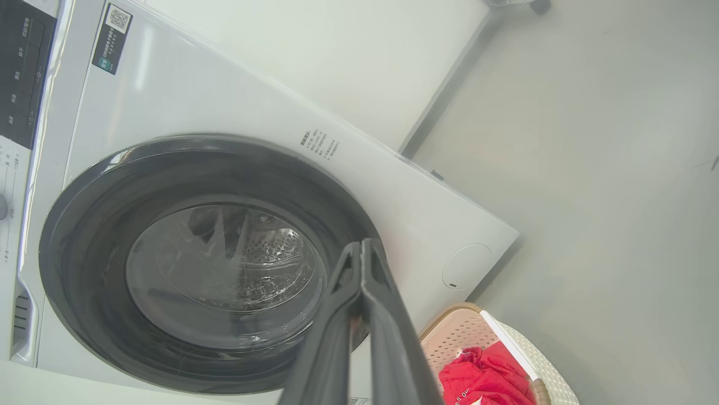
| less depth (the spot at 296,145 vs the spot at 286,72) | the spot at 296,145 |
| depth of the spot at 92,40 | 26.6 cm |
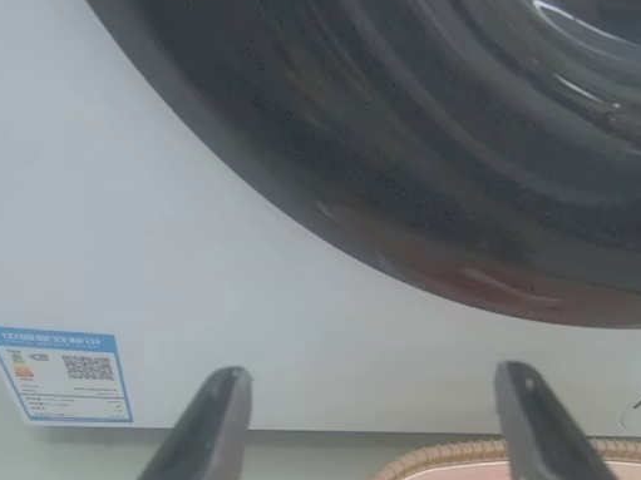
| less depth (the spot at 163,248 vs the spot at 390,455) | the spot at 163,248 |
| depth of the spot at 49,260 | 30.9 cm |
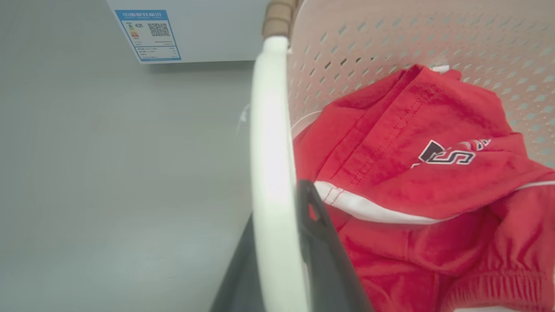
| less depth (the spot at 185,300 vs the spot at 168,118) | the spot at 185,300 |
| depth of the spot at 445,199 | 16.0 cm |
